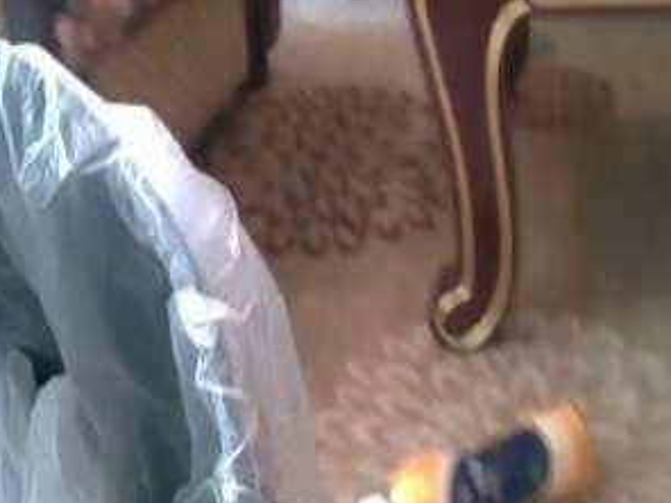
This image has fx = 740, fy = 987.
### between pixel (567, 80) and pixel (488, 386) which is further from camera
pixel (567, 80)

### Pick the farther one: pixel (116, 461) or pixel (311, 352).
pixel (311, 352)

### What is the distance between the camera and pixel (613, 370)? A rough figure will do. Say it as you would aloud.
eight hundred sixty-three millimetres

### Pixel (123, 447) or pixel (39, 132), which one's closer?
pixel (39, 132)

